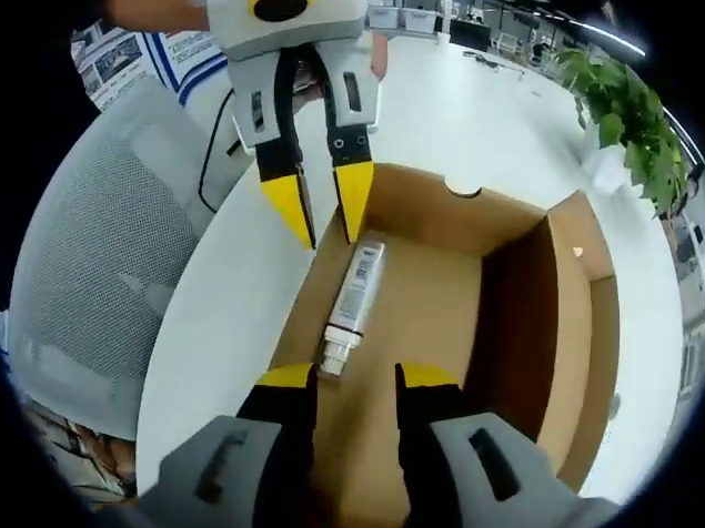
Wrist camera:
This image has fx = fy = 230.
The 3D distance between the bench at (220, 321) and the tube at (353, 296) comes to 14.3 cm.
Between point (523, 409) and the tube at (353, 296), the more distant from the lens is the tube at (353, 296).
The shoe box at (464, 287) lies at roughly 20.1 cm from the camera.
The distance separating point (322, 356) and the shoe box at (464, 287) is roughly 14.0 cm.
